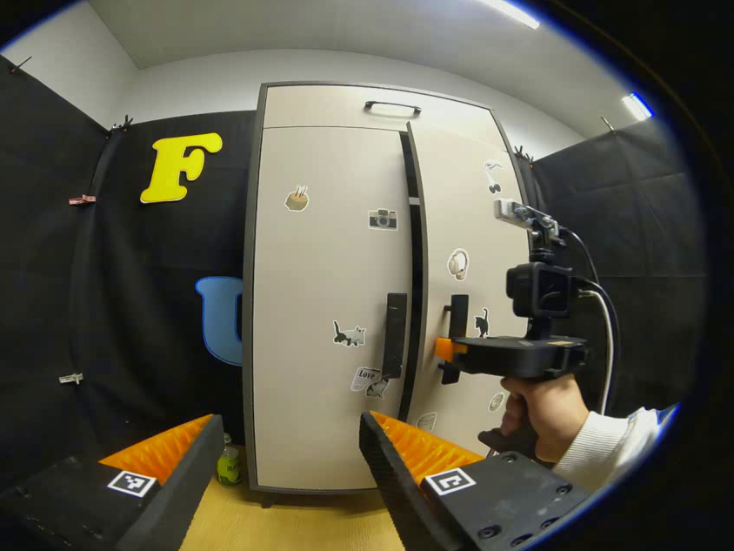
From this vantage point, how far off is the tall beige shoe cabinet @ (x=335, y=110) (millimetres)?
458
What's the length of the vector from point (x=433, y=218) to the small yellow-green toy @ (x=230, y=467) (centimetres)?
75.0
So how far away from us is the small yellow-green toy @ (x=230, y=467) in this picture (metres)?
0.463
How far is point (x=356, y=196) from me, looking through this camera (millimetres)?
445
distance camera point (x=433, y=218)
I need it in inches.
16.9
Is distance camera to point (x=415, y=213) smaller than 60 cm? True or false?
True.
